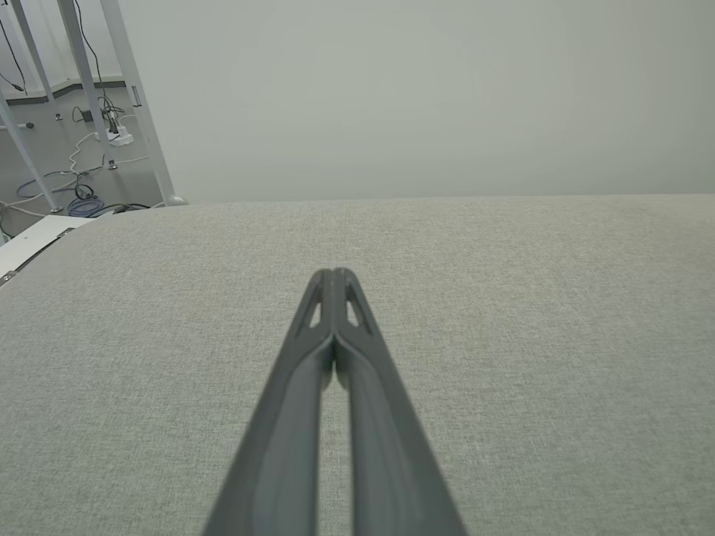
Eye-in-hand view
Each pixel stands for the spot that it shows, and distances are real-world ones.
Query: How far is pixel <555, 245> from pixel <267, 278>? Reply in plain English.
Result: Between pixel <555, 245> and pixel <267, 278>, the distance is 28.0 centimeters.
Query: the depth at pixel <480, 298>? Reply in plain English.
Result: The estimated depth of pixel <480, 298> from the camera is 31.0 centimeters.
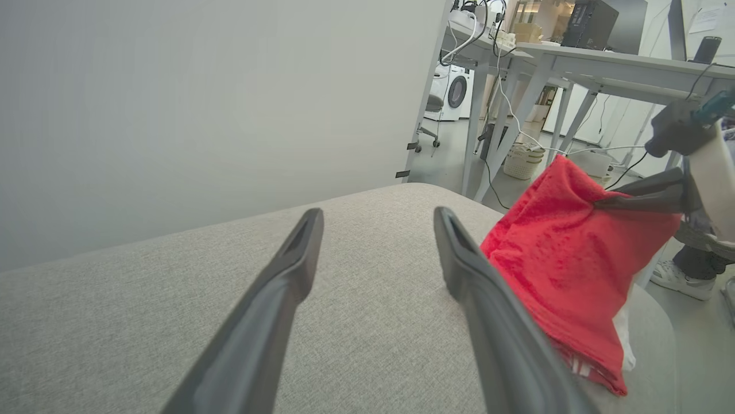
Query: How far is pixel <616, 375> from pixel <106, 279>? Reply in plain English.
Result: Between pixel <616, 375> and pixel <106, 279>, the distance is 46.6 centimeters.
Query: the depth at pixel <60, 129>? Reply in plain English.
Result: The estimated depth of pixel <60, 129> from the camera is 37.6 centimeters.
